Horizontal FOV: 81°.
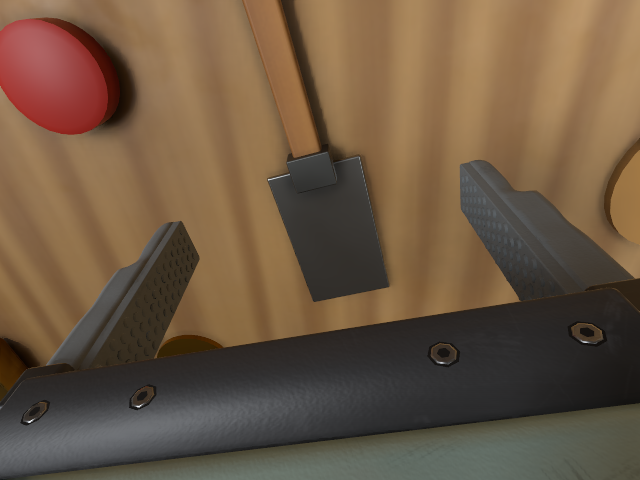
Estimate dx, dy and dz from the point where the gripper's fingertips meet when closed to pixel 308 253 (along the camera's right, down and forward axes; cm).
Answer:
(-0.7, 1.9, 9.4)

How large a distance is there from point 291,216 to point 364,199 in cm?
4.6

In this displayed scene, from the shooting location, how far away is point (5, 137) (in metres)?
0.209

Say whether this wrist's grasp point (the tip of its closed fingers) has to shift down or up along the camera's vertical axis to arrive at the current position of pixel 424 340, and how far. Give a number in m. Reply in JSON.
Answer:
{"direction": "down", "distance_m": 0.027}

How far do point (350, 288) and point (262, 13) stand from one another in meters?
0.171

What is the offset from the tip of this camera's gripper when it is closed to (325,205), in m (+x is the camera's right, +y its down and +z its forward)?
(0.003, -0.010, 0.074)

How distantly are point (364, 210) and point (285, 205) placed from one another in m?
0.048

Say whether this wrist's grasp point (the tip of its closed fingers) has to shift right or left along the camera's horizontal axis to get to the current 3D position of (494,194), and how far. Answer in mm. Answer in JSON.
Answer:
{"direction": "right", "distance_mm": 54}

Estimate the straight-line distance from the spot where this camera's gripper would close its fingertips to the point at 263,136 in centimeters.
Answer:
7.9

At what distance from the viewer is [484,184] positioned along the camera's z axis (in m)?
0.123

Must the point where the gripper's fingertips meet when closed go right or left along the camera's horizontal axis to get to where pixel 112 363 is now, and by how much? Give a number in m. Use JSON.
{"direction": "left", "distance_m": 0.055}

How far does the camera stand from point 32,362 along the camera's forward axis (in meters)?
0.314

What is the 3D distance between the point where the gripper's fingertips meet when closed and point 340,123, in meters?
0.075

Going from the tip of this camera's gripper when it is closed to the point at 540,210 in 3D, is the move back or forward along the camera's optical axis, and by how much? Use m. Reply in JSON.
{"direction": "back", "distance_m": 0.049}

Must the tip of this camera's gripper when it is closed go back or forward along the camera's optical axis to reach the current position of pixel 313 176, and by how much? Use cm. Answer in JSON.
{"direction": "forward", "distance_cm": 5.4}

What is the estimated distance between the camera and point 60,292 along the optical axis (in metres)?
0.272

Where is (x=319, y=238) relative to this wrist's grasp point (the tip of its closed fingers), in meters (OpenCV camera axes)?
(0.000, 0.009, 0.087)

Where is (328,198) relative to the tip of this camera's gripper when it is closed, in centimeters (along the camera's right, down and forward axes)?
(0.5, -1.4, 7.2)

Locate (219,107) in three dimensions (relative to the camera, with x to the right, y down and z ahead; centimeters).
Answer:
(-5.3, -7.0, 20.0)

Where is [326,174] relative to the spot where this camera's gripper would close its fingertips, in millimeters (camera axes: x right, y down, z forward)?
(4, -26, 54)
